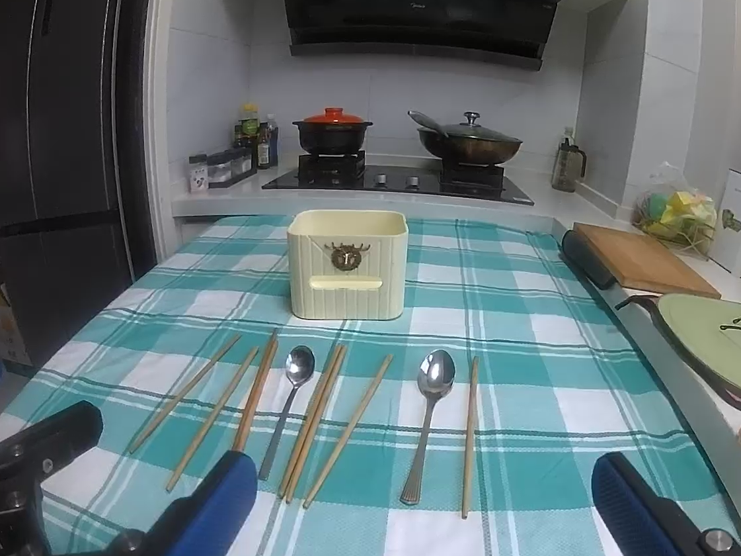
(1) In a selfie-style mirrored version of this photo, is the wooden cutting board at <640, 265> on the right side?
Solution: No.
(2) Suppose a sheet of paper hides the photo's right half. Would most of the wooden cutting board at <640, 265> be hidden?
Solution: Yes.
